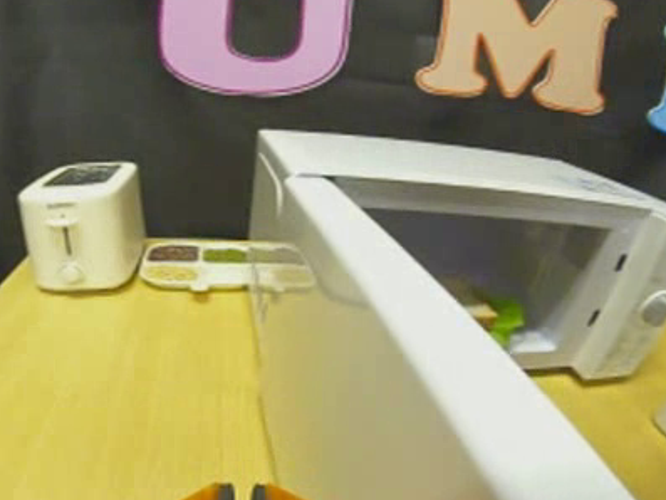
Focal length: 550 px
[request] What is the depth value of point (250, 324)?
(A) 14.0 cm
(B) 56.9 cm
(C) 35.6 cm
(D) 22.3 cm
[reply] (B) 56.9 cm
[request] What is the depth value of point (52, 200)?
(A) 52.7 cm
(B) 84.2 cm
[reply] (A) 52.7 cm
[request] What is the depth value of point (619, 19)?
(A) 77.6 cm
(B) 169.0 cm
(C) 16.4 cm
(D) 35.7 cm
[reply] (A) 77.6 cm
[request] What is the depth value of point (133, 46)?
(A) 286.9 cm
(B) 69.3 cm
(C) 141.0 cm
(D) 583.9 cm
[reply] (B) 69.3 cm
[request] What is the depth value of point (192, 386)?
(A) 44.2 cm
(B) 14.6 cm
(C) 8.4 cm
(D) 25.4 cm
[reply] (A) 44.2 cm
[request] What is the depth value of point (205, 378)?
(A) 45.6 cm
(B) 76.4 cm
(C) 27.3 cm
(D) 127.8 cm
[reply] (A) 45.6 cm
